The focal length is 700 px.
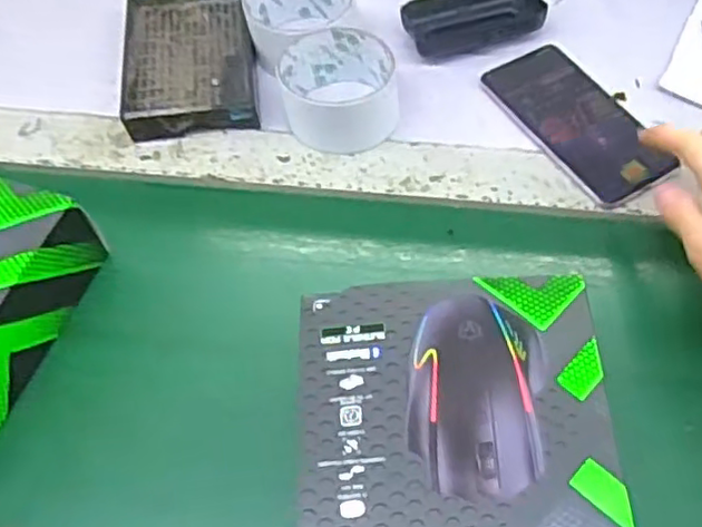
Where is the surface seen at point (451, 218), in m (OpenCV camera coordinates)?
(0.071, -0.030, 0.482)

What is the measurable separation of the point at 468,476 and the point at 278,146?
300 mm

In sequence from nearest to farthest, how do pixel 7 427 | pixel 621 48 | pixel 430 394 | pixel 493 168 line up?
pixel 430 394, pixel 7 427, pixel 493 168, pixel 621 48

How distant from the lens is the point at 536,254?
458mm

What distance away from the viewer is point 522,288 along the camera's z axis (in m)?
0.376

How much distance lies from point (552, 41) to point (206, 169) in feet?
0.938

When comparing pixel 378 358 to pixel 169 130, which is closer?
pixel 378 358

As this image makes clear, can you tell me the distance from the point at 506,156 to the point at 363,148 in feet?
0.337

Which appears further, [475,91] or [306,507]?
[475,91]

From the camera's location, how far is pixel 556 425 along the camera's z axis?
12.96 inches

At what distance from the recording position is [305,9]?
0.598 metres

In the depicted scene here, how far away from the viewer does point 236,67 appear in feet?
1.840

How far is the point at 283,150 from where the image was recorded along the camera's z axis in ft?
1.737

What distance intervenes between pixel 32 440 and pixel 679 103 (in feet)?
1.598

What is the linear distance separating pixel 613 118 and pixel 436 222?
0.162m

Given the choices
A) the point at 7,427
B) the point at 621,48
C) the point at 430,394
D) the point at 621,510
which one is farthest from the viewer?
the point at 621,48

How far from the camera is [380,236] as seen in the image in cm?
48.0

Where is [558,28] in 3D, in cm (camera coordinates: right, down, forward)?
(17.2, -19.1, 57.8)

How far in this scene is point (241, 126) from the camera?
1.792ft

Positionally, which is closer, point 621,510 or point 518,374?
point 621,510

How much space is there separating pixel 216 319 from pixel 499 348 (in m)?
0.186

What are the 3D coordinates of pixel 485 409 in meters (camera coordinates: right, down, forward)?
(0.067, 0.073, 0.338)

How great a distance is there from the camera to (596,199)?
1.545 ft
